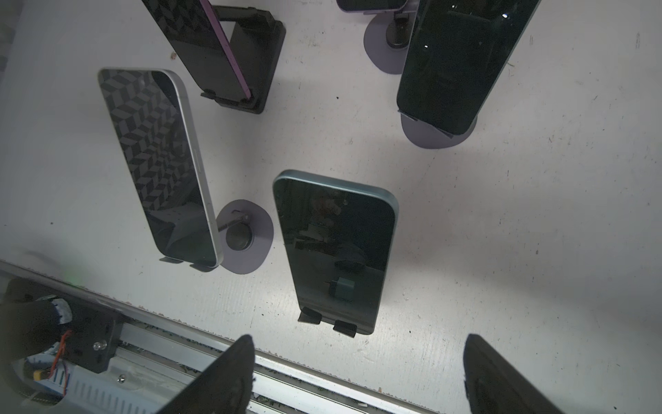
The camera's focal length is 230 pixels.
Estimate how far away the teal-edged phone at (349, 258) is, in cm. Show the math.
Physical size ~ 6.9 cm
Edge pixels: (284, 245), (387, 266)
Size in the image = sqrt((387 - 284)**2 + (266 - 245)**2) = 105 px
Distance from the camera = focal length * physical size / size in the image = 230 * 6.9 / 105 = 15.1 cm
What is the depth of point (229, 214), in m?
0.298
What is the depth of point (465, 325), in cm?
23.7
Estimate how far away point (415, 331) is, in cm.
24.5
